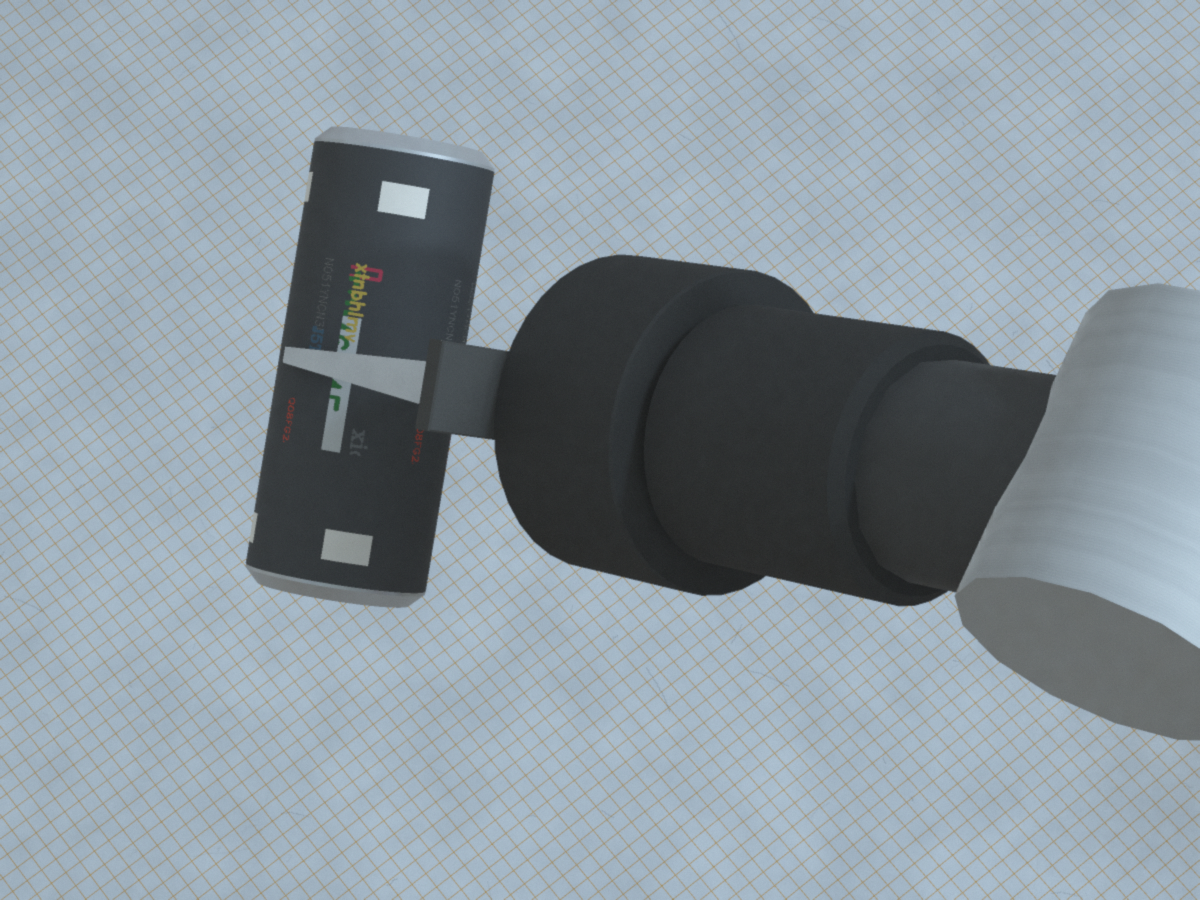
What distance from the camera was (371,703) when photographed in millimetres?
1832

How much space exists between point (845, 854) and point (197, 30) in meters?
0.692

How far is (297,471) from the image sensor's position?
0.873 m

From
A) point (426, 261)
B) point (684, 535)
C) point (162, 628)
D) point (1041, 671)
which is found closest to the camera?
point (1041, 671)

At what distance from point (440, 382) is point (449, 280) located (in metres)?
0.103

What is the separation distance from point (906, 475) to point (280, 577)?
233mm

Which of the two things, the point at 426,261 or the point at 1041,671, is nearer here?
the point at 1041,671

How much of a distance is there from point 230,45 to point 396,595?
3.892ft

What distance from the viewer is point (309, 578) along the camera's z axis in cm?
87.0

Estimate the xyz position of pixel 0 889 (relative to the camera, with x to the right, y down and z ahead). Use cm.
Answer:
(-35.0, 25.7, 179.3)

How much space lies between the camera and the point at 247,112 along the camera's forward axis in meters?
1.990

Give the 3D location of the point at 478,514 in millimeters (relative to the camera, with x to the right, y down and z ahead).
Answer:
(-74, 39, 1877)

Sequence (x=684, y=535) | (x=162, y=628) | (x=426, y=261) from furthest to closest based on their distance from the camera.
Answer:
(x=162, y=628) > (x=426, y=261) > (x=684, y=535)

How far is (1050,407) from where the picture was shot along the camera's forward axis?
0.687 metres

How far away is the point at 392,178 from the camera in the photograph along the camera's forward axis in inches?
34.10

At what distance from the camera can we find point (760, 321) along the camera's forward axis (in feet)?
2.495

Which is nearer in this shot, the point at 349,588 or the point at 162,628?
the point at 349,588

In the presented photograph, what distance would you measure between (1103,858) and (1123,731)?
0.079m

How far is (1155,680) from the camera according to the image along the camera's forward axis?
0.671 metres

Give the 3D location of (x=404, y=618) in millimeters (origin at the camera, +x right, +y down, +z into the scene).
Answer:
(-118, 102, 1852)

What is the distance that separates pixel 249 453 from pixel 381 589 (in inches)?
40.73

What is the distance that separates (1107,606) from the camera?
647 mm

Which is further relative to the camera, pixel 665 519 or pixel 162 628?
pixel 162 628
